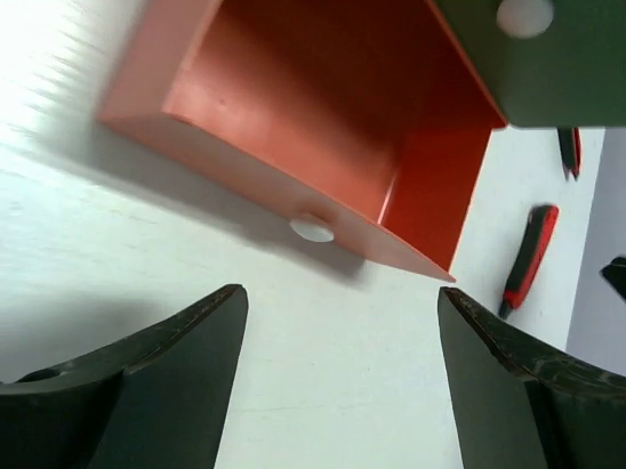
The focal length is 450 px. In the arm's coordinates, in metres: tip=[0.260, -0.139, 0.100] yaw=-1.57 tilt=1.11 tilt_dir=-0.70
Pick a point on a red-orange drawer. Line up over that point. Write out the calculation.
Red-orange drawer: at (313, 88)
Where the gripper would land: (191, 267)
Offset right in the picture: about 0.071 m
Offset up in the picture: about 0.090 m
Picture right, in the arm's axes = (cos(yaw), sin(yaw)) = (cos(-1.57), sin(-1.57)) = (0.001, -1.000)
Picture up, in the arm's axes = (-sin(yaw), cos(yaw)) = (1.000, 0.001)
Move = offset right * picture right + offset up * picture up = 0.071 * (0.001, -1.000) + 0.090 * (1.000, 0.001) = (0.090, -0.071) m
New position = tip + move = (0.260, -0.139) + (0.090, -0.071) = (0.350, -0.210) m
Distance to move = sqrt(0.090^2 + (-0.071)^2) = 0.115 m
Lined up before moving (within 0.02 m)? 0.115 >= 0.02, so no
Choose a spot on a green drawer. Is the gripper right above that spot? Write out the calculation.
Green drawer: at (575, 75)
Where the gripper would land: (191, 267)
Offset right in the picture: about 0.119 m
Offset up in the picture: about 0.088 m
Picture right, in the arm's axes = (cos(yaw), sin(yaw)) = (cos(-1.57), sin(-1.57)) = (0.001, -1.000)
Picture up, in the arm's axes = (-sin(yaw), cos(yaw)) = (1.000, 0.001)
Move = offset right * picture right + offset up * picture up = 0.119 * (0.001, -1.000) + 0.088 * (1.000, 0.001) = (0.088, -0.119) m
New position = tip + move = (0.260, -0.139) + (0.088, -0.119) = (0.348, -0.258) m
Distance to move = sqrt(0.088^2 + (-0.119)^2) = 0.148 m
Lined up (within 0.02 m)? 0.148 >= 0.02, so no
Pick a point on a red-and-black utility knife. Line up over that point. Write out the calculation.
Red-and-black utility knife: at (542, 218)
Where the gripper would land: (191, 267)
Offset right in the picture: about 0.427 m
Offset up in the picture: about 0.003 m
Picture right, in the arm's axes = (cos(yaw), sin(yaw)) = (cos(-1.57), sin(-1.57)) = (0.001, -1.000)
Picture up, in the arm's axes = (-sin(yaw), cos(yaw)) = (1.000, 0.001)
Move = offset right * picture right + offset up * picture up = 0.427 * (0.001, -1.000) + 0.003 * (1.000, 0.001) = (0.003, -0.427) m
New position = tip + move = (0.260, -0.139) + (0.003, -0.427) = (0.263, -0.566) m
Distance to move = sqrt(0.003^2 + (-0.427)^2) = 0.427 m
Lined up before moving (within 0.02 m)? 0.427 >= 0.02, so no
